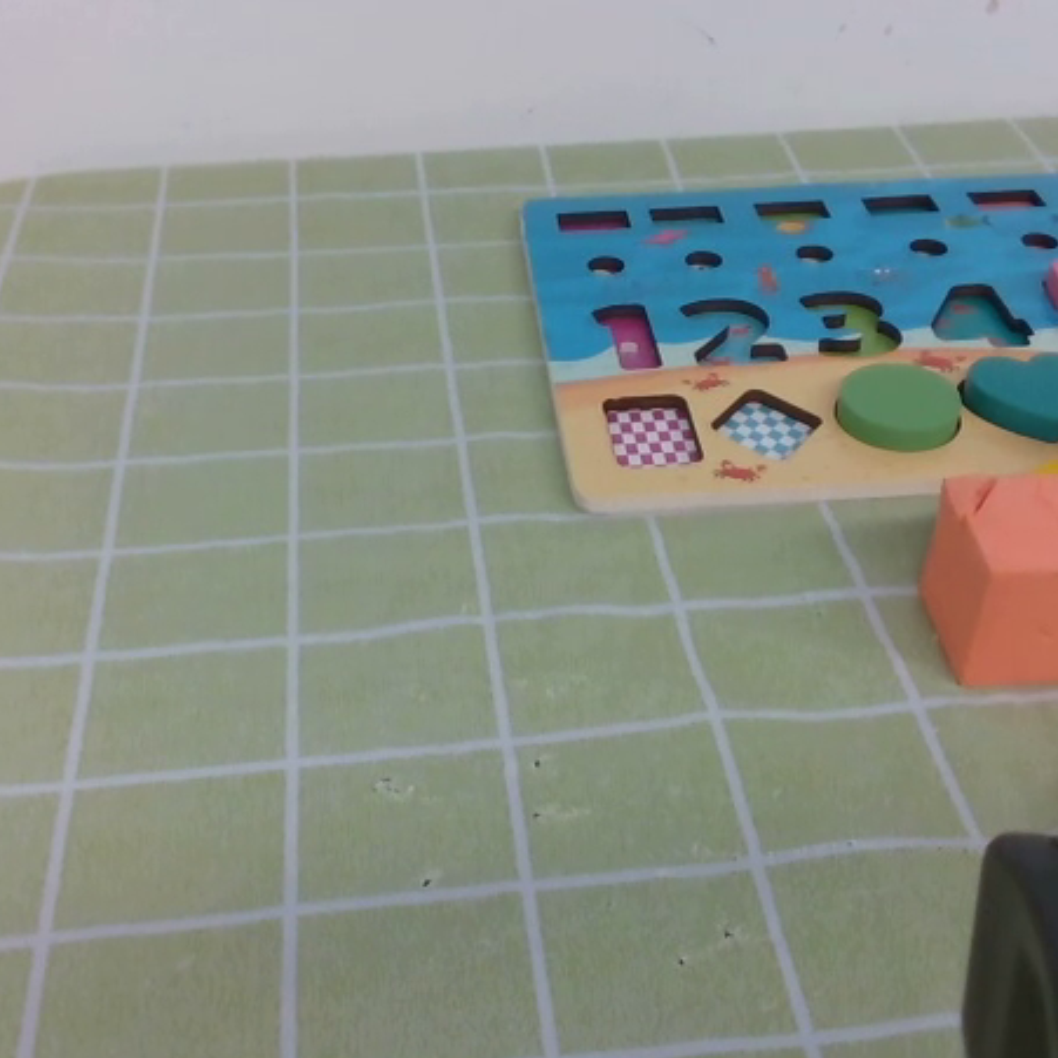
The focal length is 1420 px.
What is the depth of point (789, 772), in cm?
30.6
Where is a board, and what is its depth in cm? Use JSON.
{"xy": [711, 322], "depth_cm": 44.8}
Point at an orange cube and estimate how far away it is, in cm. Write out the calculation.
Location: (1035, 568)
Edge pixels: (1028, 475), (1035, 683)
Apparent span = sqrt((1035 - 1028)^2 + (683 - 475)^2) = 208 px
Physical span: about 4.8 cm
Distance = focal length * physical span / apparent span = 1420 * 4.8 / 208 = 32.8 cm
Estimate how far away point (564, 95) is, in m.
0.561
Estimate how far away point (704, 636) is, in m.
0.339
